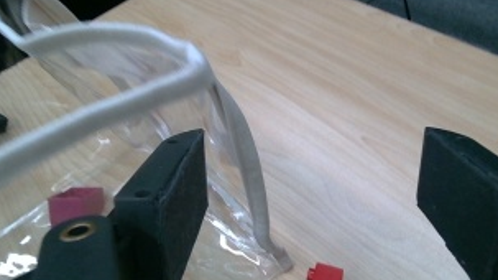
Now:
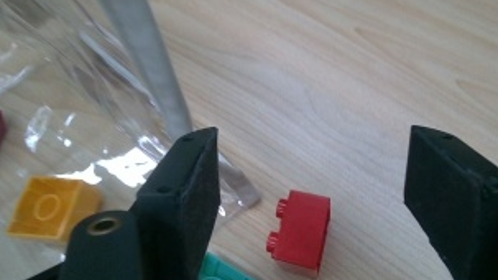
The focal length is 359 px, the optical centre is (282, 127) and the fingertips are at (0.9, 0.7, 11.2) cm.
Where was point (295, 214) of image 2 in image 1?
[320, 279]
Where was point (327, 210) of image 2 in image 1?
[341, 276]
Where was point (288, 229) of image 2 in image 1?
out of view
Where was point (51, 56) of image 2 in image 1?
[136, 147]
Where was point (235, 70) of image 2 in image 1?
[272, 164]
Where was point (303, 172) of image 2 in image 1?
[323, 247]
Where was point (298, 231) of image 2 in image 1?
out of view
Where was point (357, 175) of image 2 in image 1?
[361, 251]
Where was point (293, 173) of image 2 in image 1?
[316, 247]
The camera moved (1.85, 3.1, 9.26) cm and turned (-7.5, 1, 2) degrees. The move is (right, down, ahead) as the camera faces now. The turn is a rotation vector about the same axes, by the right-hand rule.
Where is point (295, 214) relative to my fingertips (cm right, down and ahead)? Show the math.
Same point in image 1: (320, 279)
Lens distortion: small
With the camera's turn undone = (320, 279) rotated by (7.5, -1, -2) degrees = (316, 225)
Shift in x = 316 - 295 = 21 px
Pixels from centre = 316 - 282 = 34 px
Depth = (focal length * move right - pixels from centre * move ahead) / shift = (359 * 1.85 - 34 * 9.26) / 21 = (664.15 - 314.84) / 21 = 349.31 / 21 = 16.6 cm
Right of the camera = (x - centre x) * depth / focal length = (295 - 282) * 16.6 / 359 = 0.6 cm
Down from the camera = (y - centre y) * depth / focal length = (214 - 127) * 16.6 / 359 = 4.0 cm
From the fingertips = (right, down, depth) - fingertips = (0.6, 4.0, 16.6) - (0.9, 0.7, 11.2) = (-0.3, 3.3, 5.4) cm
Is that point where the fingertips would close? no
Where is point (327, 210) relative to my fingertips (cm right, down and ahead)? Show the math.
Same point in image 1: (341, 276)
Lens distortion: small, but the point shifts too little to triangulate reliably
Depth ≈ 15.8 cm
Right of the camera = (x - centre x) * depth / focal length = (327 - 282) * 15.8 / 359 = 2.0 cm
Down from the camera = (y - centre y) * depth / focal length = (210 - 127) * 15.8 / 359 = 3.7 cm
From the fingertips = (right, down, depth) - fingertips = (2.0, 3.7, 15.8) - (0.9, 0.7, 11.2) = (1.1, 3.0, 4.6) cm
Is that point where the fingertips would close? no
